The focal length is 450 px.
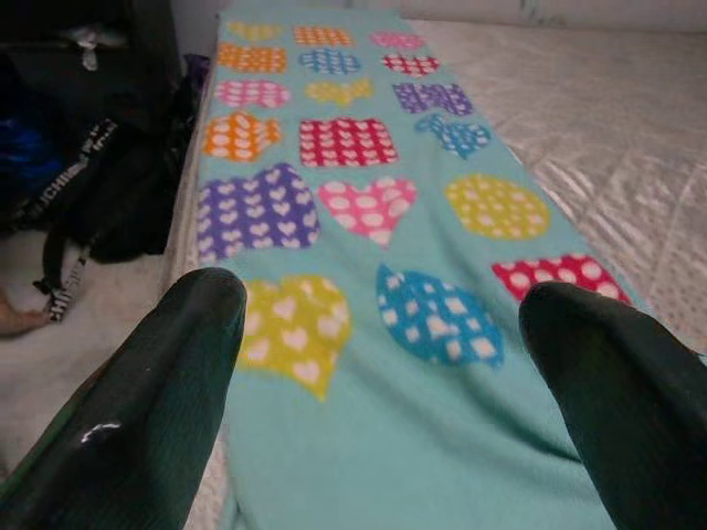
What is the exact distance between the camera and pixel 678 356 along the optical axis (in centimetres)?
6.7

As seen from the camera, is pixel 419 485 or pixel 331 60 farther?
pixel 331 60

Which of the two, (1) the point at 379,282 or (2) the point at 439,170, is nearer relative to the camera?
(1) the point at 379,282

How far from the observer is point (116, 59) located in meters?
0.908

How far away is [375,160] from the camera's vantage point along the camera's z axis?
61.8 centimetres

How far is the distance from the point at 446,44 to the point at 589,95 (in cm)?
36.9

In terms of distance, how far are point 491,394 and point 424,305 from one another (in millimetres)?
96

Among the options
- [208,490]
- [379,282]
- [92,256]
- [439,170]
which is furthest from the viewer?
[92,256]

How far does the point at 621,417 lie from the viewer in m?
0.069

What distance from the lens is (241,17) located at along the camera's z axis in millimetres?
1047

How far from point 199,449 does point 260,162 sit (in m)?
0.526

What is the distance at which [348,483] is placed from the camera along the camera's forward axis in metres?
0.290

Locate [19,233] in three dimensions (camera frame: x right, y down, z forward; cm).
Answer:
(-78.1, -6.7, 102.7)

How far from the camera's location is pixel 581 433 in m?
0.079

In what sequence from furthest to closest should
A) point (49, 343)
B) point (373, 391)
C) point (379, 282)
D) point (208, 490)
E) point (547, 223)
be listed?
point (49, 343) → point (547, 223) → point (379, 282) → point (373, 391) → point (208, 490)

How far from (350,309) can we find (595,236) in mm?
344

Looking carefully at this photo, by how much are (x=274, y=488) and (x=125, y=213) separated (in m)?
0.830

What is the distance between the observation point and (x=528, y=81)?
951 mm

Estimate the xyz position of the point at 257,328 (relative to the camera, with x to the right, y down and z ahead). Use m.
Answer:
(-0.082, 0.054, 0.369)

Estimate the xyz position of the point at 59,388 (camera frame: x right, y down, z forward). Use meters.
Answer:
(-0.521, 0.219, 0.775)

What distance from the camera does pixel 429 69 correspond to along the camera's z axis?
3.066 ft

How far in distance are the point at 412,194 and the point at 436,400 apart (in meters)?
0.286

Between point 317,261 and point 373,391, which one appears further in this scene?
point 317,261
